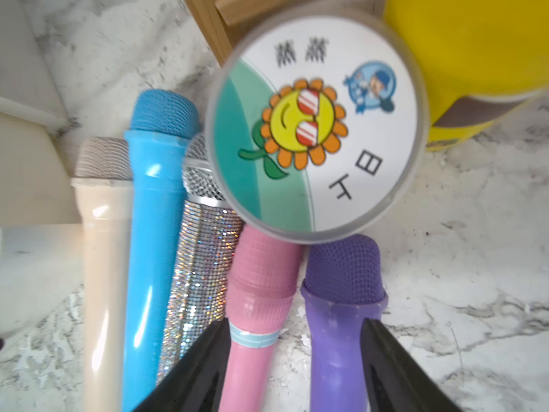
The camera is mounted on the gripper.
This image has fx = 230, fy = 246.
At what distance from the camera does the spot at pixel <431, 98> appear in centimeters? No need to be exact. The spot at pixel <431, 98> is at a depth of 9 cm.
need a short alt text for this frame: A row of colorful microphones on a marbled surface, with a round cartoon-topped object and a dark gripper reaching in.
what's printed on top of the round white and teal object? It has a smiling sunflower wearing sunglasses, a small blue cartoon figure and some black characters.
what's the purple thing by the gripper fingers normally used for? singing or speaking into
